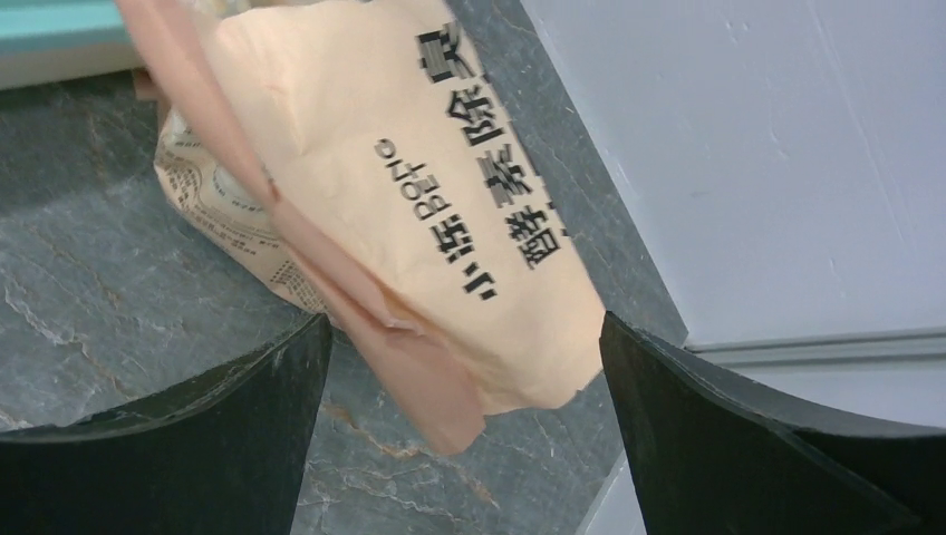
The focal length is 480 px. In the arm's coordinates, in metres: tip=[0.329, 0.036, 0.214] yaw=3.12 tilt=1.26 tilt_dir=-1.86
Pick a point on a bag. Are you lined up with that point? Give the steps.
Bag: at (329, 94)
Going straight down, the gripper lands at: (434, 331)
Gap right in the image ≈ -0.042 m
Gap up in the image ≈ 0.075 m
Image right, in the arm's axes = (cos(yaw), sin(yaw)) = (cos(3.12), sin(3.12)) = (-1.000, 0.022)
Image up, in the arm's axes = (-sin(yaw), cos(yaw)) = (-0.022, -1.000)
Move = gap right × image right + gap up × image up = -0.042 × (-1.000, 0.022) + 0.075 × (-0.022, -1.000) = (0.040, -0.076) m
Goal = tip + move = (0.329, 0.036) + (0.040, -0.076) = (0.369, -0.040) m
Distance to move = √(0.040² + (-0.076)²) = 0.086 m
Lined up (within 0.02 m)? 0.086 ≥ 0.02, so no
